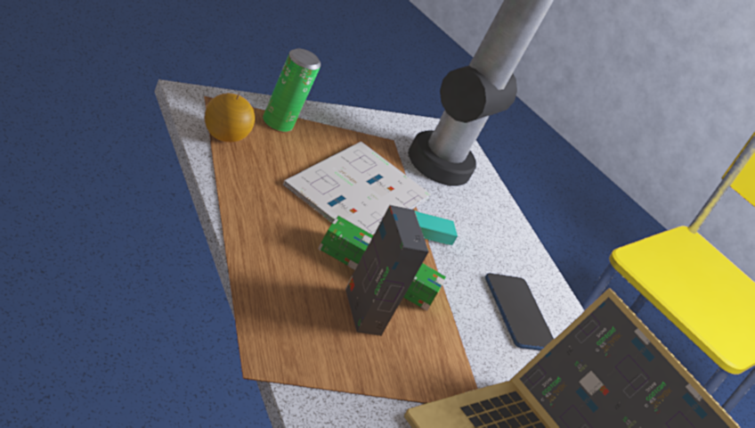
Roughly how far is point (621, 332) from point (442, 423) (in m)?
0.281

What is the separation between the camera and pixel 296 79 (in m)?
1.825

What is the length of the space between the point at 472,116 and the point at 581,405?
1.782 feet

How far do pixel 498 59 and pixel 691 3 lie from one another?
236.5cm

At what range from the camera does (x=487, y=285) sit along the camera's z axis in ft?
5.878

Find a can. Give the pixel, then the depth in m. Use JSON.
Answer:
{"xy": [291, 90], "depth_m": 1.837}

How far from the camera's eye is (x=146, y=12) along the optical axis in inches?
153.93

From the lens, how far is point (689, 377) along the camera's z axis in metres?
1.509

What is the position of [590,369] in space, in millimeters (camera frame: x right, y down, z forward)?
(289, 211, 1570)

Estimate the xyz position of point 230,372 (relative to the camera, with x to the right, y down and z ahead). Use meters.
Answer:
(-0.352, 0.377, 2.762)

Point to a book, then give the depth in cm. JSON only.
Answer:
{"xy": [356, 187], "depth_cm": 183.5}

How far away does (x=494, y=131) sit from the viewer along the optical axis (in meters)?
4.253

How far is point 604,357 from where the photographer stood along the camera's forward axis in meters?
1.566

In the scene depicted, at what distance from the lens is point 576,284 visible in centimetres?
367.2

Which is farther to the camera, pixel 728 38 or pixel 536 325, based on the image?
pixel 728 38

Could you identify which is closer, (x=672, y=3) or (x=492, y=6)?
(x=672, y=3)

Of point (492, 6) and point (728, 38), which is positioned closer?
point (728, 38)

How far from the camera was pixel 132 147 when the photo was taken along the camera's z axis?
3.292 metres

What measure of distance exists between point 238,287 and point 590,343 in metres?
0.486
